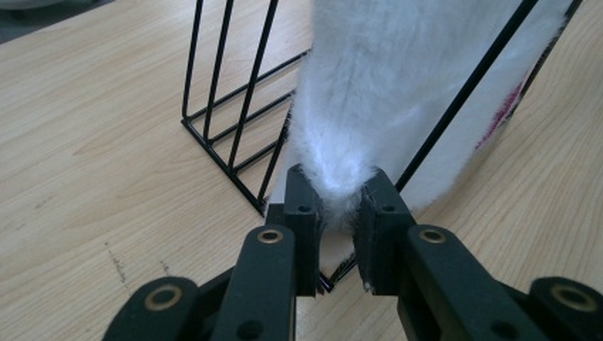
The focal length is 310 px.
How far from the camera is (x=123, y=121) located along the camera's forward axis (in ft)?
0.775

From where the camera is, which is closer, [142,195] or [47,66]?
[142,195]

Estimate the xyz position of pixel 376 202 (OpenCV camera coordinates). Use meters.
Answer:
(0.020, 0.008, 0.082)

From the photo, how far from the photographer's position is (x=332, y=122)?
0.307 feet

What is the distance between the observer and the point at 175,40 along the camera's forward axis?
0.962 ft

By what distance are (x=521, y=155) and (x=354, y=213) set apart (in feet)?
0.590

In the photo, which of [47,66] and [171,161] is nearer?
[171,161]

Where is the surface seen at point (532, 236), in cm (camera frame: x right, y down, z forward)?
(13.5, 3.9, 17.9)

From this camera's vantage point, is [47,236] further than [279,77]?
No

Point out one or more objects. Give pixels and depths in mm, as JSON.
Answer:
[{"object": "rack", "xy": [214, 91], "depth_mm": 196}, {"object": "hat", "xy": [397, 85], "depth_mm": 94}]

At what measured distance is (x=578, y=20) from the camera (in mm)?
296

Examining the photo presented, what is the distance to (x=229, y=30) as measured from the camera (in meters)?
0.301

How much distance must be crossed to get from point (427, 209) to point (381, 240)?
0.126 m

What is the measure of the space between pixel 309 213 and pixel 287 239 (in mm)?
11

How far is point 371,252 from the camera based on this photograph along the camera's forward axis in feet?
0.264

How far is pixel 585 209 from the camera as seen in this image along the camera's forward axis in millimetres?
187

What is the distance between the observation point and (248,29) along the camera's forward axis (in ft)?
0.989

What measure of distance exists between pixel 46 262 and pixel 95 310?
47 millimetres
